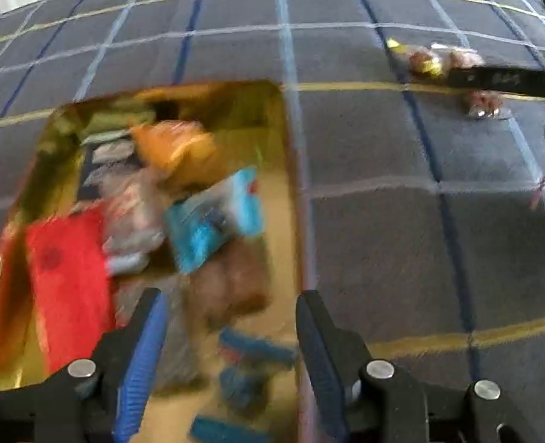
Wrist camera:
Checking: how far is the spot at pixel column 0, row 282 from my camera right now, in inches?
7.1 inches

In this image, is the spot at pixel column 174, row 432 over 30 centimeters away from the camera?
no

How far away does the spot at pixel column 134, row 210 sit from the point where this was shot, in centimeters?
20.3 centimeters

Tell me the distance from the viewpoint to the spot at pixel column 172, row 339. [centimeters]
17.8 centimeters

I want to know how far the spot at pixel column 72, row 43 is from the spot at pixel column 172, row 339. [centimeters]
40.5 centimeters

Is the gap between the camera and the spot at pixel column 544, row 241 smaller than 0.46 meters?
yes

